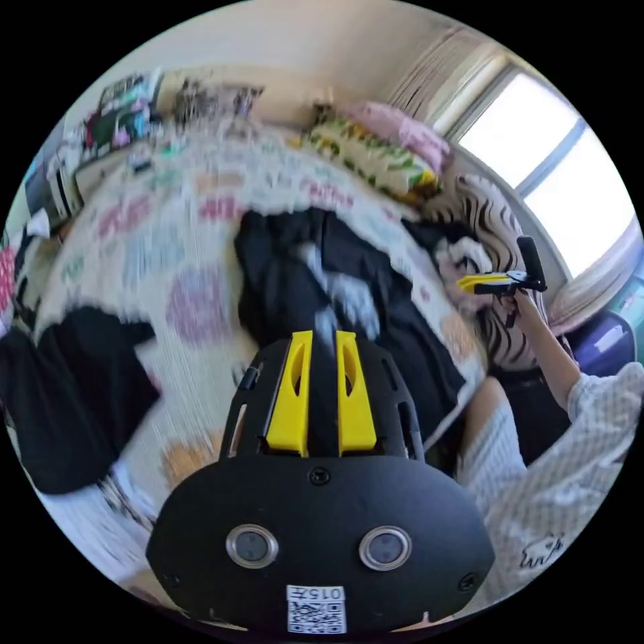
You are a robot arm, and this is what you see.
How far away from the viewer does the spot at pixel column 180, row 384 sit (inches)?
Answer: 9.3 in from the camera.
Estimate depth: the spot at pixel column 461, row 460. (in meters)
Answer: Somewhere near 0.402 m.
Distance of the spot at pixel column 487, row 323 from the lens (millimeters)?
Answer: Depth: 645 mm.
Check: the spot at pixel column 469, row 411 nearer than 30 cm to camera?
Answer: No.
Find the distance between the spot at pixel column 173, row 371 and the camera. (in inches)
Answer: Somewhere near 9.4 in.
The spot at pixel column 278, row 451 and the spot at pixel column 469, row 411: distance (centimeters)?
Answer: 73.1 cm
